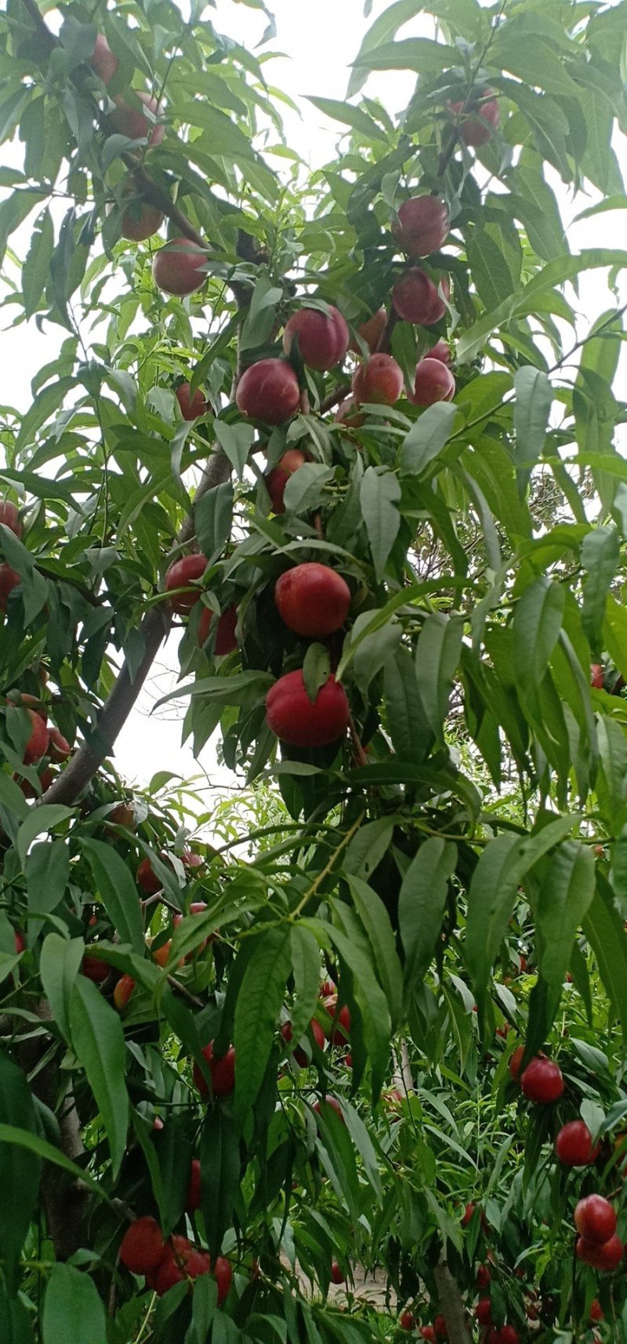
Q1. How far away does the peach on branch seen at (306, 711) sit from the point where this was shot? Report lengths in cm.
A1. The depth is 107.2 centimeters.

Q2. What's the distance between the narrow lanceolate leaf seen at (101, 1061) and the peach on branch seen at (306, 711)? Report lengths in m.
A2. They're about 0.334 meters apart.

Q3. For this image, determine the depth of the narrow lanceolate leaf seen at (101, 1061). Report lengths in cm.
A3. I'd estimate 87.4 centimeters.

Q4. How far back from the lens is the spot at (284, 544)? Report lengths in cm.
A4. Looks like 110.7 centimeters.

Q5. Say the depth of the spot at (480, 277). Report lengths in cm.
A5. Roughly 134.7 centimeters.

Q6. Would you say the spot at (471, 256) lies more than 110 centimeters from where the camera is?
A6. Yes

